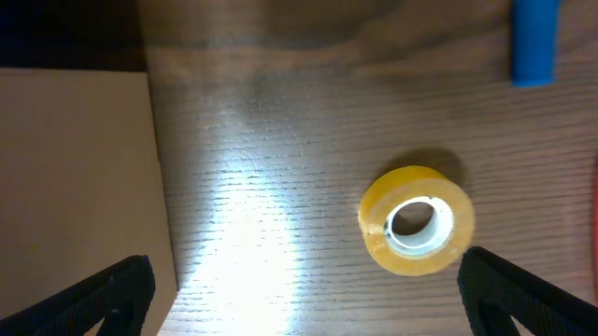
Based on the wrist camera, what up or down move of the end effector aligns it with the blue marker? -> up by 73 mm
Along the approach axis, how far is the blue marker ahead of the jaws? -> ~70 mm
Please report the distance between the fingertips and the tape roll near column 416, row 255. -> ~91 mm
In this picture, the blue marker is left of the gripper or right? -> right
